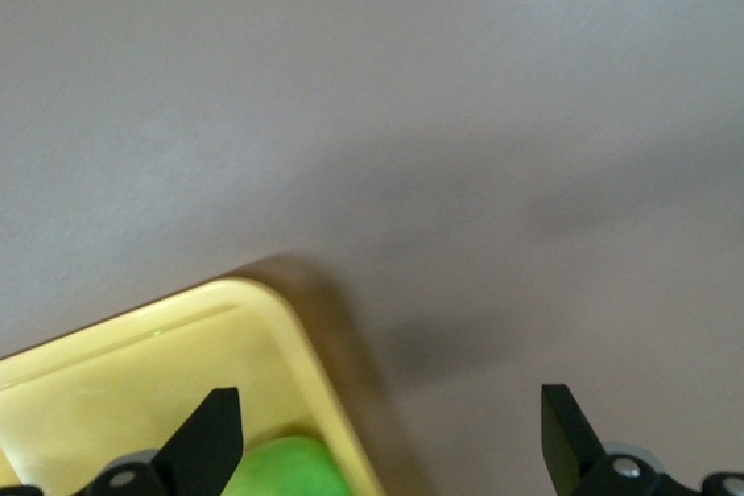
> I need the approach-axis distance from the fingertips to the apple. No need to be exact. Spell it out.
one hundred six millimetres
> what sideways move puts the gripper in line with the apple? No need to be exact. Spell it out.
sixty-four millimetres left
